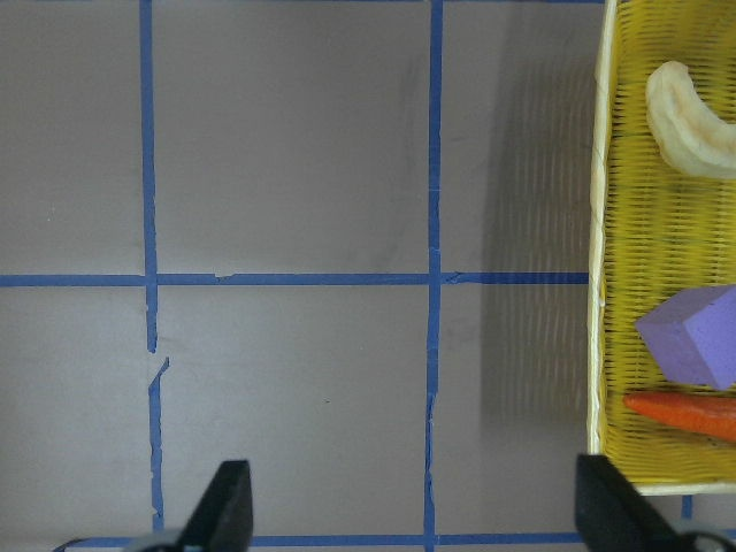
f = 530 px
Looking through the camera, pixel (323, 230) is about 45.8 centimeters away.
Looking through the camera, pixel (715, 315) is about 39.8 centimeters away.
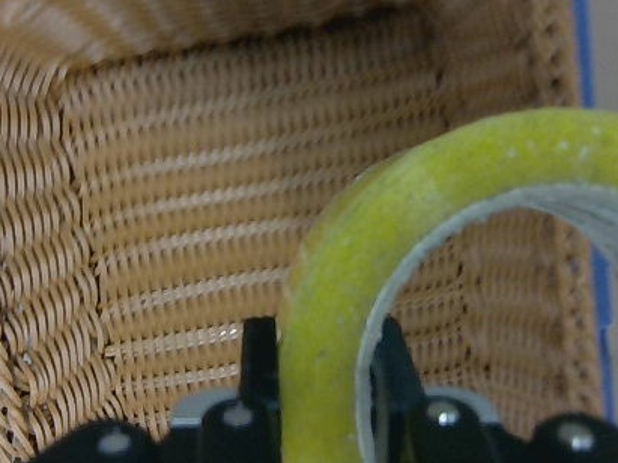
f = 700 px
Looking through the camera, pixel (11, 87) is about 28.5 centimeters away.
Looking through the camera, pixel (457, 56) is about 30.7 centimeters away.
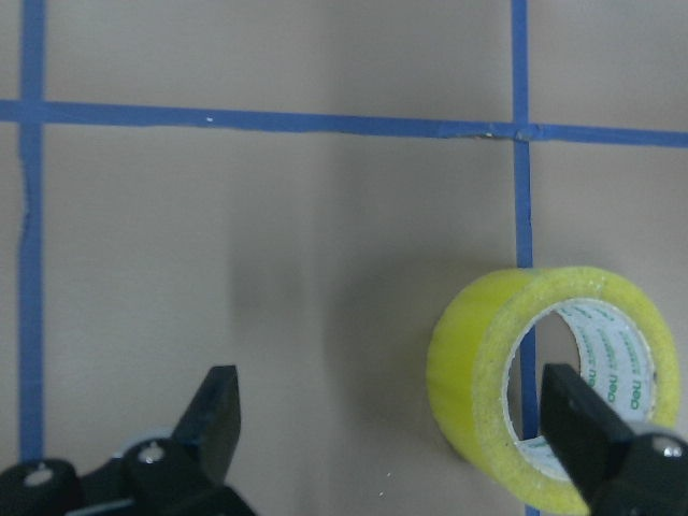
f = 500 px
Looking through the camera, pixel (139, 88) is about 23.1 centimeters away.
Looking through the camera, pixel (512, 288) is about 22.7 centimeters away.
